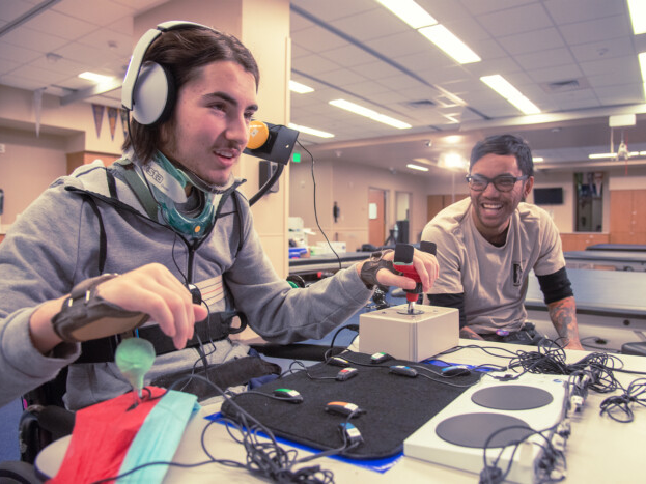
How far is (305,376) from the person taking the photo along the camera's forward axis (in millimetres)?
878

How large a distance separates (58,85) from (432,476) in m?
7.45

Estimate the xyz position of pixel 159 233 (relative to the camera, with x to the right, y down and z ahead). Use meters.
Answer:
(-0.35, -0.02, 0.98)

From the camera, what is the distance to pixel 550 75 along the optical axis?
5.59 m

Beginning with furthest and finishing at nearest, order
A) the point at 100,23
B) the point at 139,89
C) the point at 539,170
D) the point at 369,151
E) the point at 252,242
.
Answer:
1. the point at 539,170
2. the point at 369,151
3. the point at 100,23
4. the point at 252,242
5. the point at 139,89

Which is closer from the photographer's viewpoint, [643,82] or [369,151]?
[643,82]

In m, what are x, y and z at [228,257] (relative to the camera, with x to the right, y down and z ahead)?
(-0.24, 0.04, 1.15)

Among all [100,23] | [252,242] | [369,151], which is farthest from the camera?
[369,151]

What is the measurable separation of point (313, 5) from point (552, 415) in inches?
160

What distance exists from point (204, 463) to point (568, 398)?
56cm

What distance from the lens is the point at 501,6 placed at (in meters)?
3.91

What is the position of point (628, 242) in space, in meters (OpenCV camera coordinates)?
(8.51, 0.00, 12.52)

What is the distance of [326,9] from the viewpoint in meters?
4.04

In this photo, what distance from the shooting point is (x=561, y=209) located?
1364 centimetres

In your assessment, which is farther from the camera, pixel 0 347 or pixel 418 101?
pixel 418 101

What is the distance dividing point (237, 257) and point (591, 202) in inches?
578

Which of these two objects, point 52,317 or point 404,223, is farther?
point 404,223

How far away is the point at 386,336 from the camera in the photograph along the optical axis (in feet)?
3.40

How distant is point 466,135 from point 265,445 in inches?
344

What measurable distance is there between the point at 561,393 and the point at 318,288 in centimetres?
60

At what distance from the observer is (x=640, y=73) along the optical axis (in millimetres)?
5428

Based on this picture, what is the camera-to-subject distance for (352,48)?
191 inches

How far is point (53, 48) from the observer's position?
5.08m
